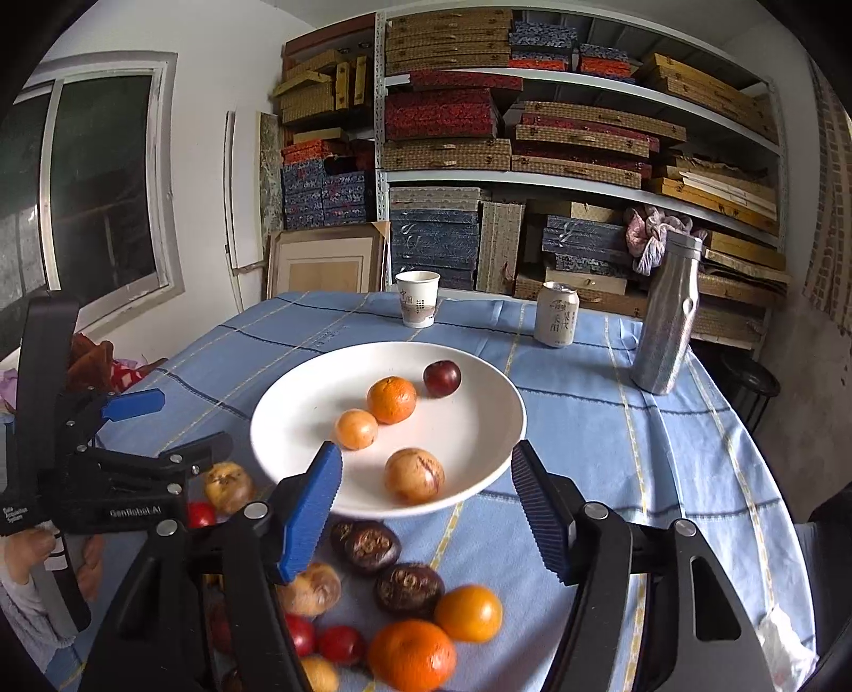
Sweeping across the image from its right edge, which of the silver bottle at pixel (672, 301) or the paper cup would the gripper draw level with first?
The silver bottle
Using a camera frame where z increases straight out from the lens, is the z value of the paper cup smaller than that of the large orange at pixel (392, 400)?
No
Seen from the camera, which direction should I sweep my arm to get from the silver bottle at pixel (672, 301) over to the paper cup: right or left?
Left
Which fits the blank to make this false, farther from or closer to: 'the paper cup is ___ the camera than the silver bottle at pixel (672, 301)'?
Closer to
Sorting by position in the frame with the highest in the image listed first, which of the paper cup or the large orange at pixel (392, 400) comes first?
The paper cup
